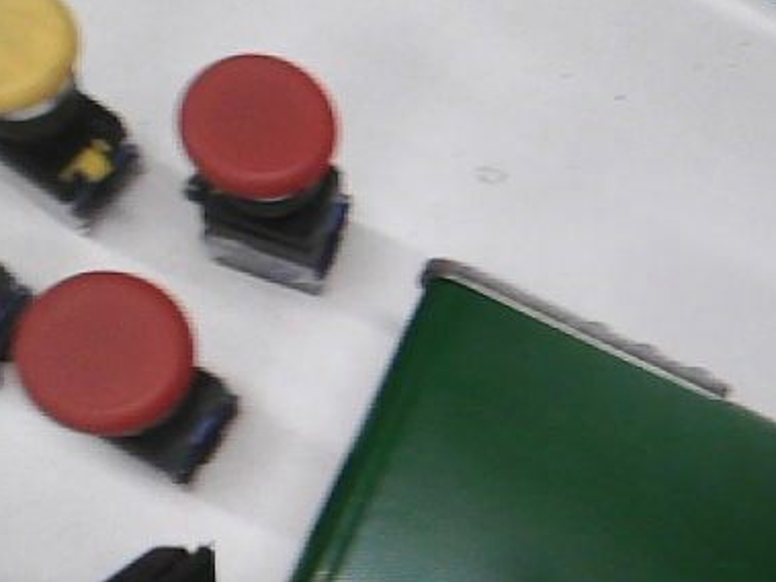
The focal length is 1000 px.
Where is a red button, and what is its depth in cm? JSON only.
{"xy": [103, 343], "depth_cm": 22.1}
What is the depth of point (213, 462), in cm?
28.9
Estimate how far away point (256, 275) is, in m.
0.305
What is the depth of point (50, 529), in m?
0.277
